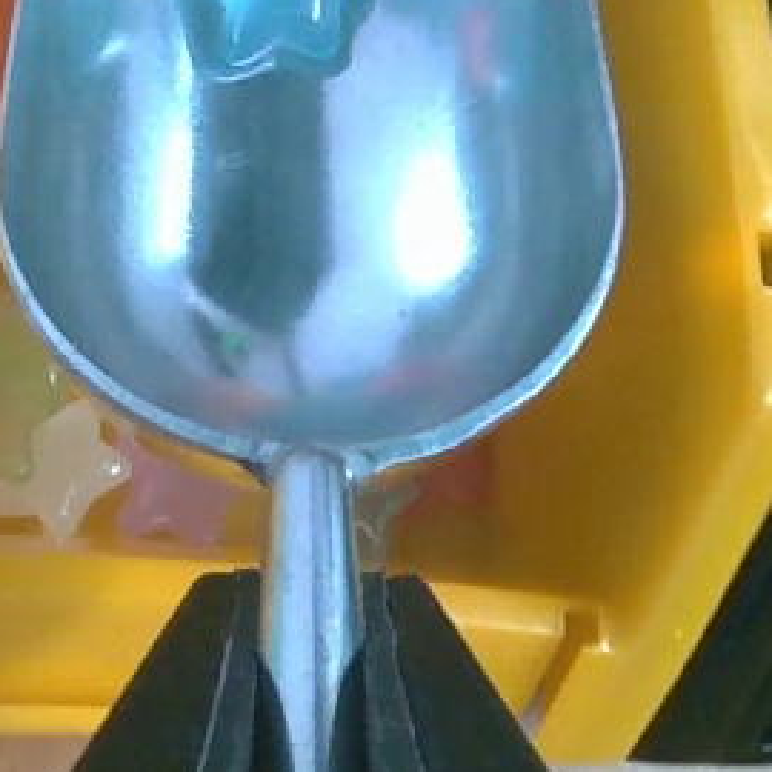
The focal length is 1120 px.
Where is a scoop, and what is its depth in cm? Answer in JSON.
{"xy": [321, 267], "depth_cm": 11.4}
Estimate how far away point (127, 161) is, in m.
0.116
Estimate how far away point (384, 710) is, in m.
0.072
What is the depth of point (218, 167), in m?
0.119
